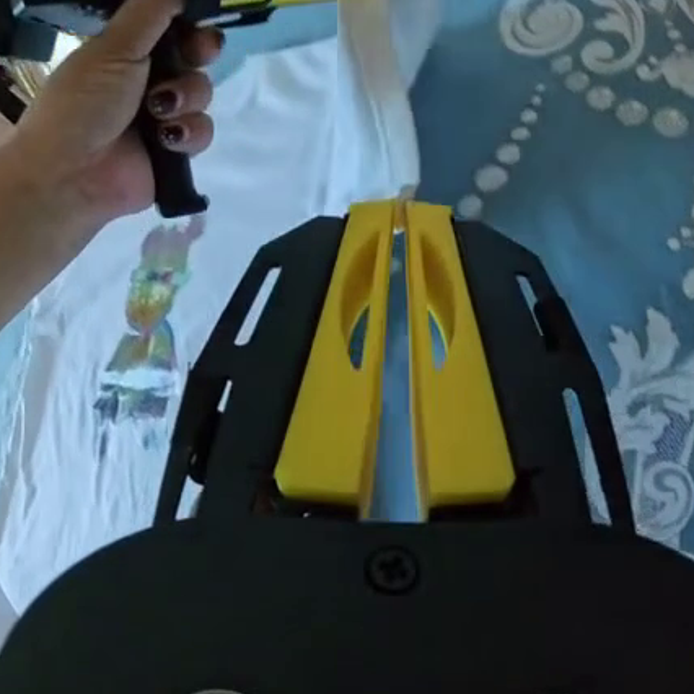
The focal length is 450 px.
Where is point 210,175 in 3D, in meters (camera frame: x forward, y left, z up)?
(0.495, 0.164, 0.193)

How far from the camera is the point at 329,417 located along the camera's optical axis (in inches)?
2.92

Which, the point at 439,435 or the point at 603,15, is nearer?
the point at 439,435

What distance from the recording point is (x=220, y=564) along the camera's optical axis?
2.16 inches

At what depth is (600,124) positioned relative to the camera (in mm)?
234

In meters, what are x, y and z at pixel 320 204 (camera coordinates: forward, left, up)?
(0.364, 0.024, 0.116)

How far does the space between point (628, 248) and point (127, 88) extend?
0.25 meters

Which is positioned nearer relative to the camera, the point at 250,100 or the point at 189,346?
the point at 189,346

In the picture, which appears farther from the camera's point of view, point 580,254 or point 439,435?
point 580,254

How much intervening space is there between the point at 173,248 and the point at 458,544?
50.7cm

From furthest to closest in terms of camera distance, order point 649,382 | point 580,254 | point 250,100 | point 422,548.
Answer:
point 250,100, point 580,254, point 649,382, point 422,548

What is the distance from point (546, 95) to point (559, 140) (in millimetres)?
45

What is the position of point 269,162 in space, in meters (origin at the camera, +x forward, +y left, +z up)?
(0.431, 0.082, 0.182)

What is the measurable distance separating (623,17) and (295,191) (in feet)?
1.03

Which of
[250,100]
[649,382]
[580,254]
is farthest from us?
[250,100]

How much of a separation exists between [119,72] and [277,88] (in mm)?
380

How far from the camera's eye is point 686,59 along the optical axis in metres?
0.20

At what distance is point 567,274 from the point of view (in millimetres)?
229

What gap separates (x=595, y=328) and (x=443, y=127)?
195mm

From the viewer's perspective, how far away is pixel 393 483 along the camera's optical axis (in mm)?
262

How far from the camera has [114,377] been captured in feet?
1.60

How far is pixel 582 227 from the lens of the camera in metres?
0.23

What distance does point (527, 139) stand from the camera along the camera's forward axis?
265 millimetres
